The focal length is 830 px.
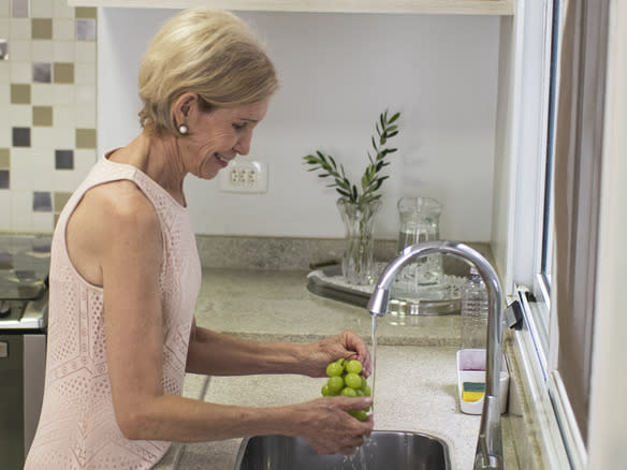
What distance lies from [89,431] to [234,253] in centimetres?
142

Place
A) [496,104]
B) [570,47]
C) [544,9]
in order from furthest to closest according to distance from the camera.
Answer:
[496,104] → [544,9] → [570,47]

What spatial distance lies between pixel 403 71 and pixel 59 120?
1059 millimetres

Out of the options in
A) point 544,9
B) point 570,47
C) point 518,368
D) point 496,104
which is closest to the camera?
point 570,47

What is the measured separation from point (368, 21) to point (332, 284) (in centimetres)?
80

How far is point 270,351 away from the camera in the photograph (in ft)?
4.60

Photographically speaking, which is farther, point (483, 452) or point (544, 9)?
point (544, 9)

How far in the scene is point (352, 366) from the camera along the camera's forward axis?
125 cm

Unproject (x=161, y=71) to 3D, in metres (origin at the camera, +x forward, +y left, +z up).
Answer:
(1.09, 0.20, 0.21)

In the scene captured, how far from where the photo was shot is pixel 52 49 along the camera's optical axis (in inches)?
99.5

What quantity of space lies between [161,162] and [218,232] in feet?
4.60

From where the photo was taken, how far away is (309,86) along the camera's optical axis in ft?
8.13

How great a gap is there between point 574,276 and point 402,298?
1.20 metres

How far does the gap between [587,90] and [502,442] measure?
583 mm

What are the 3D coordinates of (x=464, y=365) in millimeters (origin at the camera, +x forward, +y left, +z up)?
(1571, -286, -247)

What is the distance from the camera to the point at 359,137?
249 centimetres

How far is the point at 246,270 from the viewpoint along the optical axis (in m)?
2.53

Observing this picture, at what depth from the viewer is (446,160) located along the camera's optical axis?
8.15ft

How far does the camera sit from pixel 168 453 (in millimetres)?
1247

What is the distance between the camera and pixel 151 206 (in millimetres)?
1085

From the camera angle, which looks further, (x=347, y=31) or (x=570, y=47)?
(x=347, y=31)

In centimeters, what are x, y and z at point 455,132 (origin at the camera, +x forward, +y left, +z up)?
(247, -42, 31)

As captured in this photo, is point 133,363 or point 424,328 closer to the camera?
point 133,363
